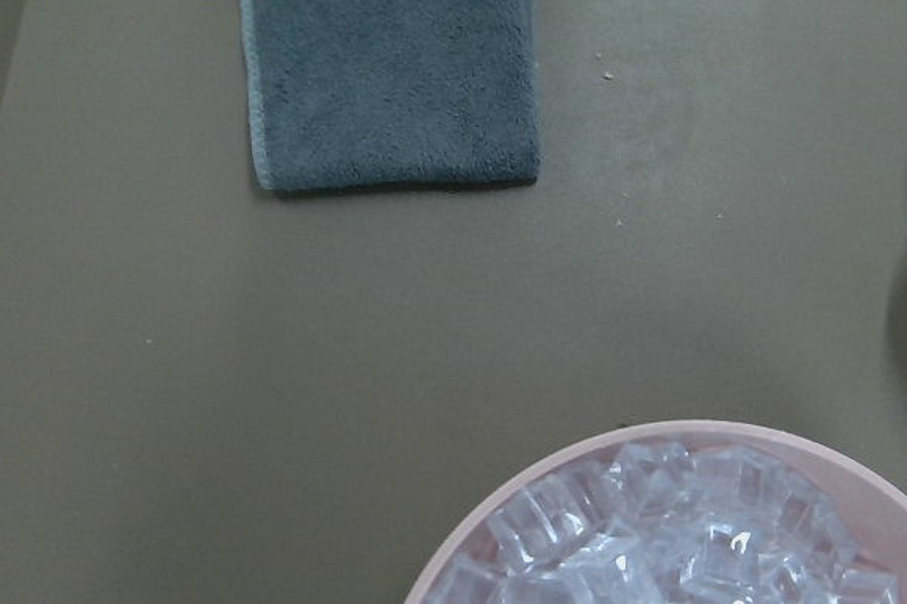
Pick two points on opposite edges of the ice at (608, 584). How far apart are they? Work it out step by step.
Real size ≈ 2.7 cm
Endpoints: (575, 598), (649, 569)
Apparent size = √((649 − 575)² + (598 − 569)²) = 79 px
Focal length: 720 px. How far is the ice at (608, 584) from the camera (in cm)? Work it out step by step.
Depth = focal length × real size ÷ apparent size = 720 × 2.7 ÷ 79 = 24.6 cm
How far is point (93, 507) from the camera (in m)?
0.298
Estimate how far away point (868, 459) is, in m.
0.319
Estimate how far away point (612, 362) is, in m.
0.316
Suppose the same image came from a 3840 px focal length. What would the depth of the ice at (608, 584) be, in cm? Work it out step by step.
Depth = focal length × real size ÷ apparent size = 3840 × 2.7 ÷ 79 = 131.2 cm
